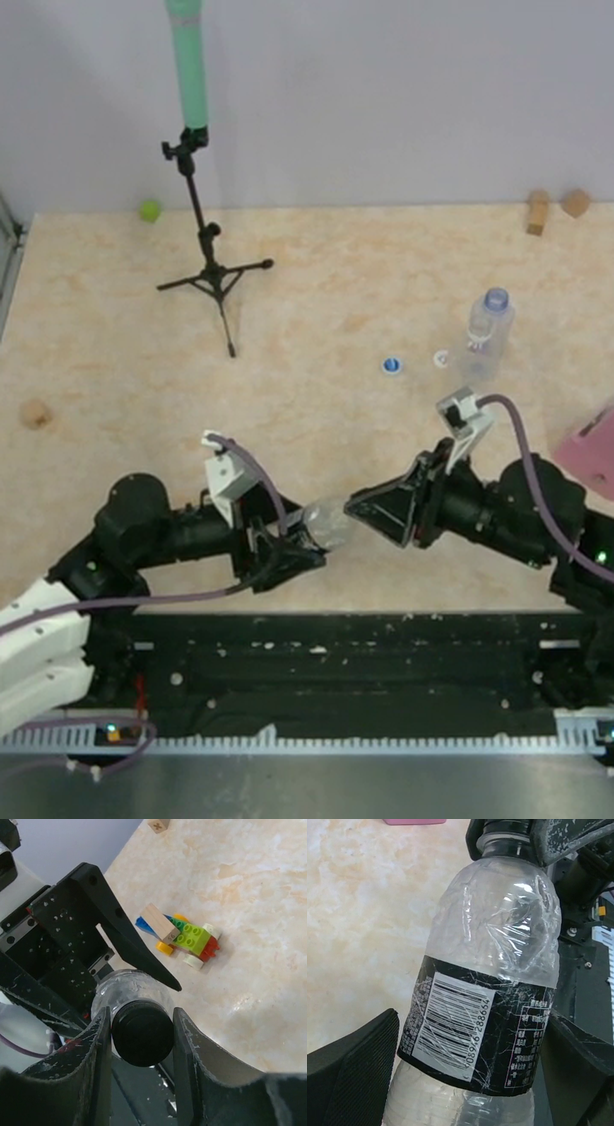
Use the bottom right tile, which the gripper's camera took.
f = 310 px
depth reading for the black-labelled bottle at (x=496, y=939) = 103 mm
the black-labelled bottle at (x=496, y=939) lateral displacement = 9 mm to the right
